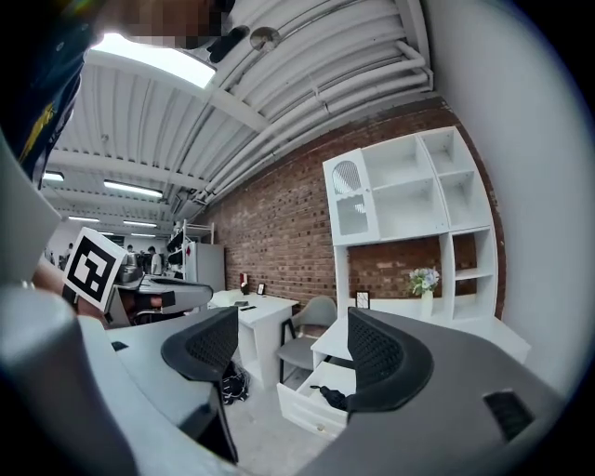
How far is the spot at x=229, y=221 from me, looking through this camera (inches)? 91.9 inches
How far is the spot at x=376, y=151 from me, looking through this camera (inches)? 31.8 inches
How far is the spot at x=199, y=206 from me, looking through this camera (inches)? 115.3 inches
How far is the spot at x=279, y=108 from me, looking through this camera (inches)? 50.2 inches
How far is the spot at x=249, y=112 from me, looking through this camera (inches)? 48.0 inches
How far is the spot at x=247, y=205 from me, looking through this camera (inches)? 80.0 inches
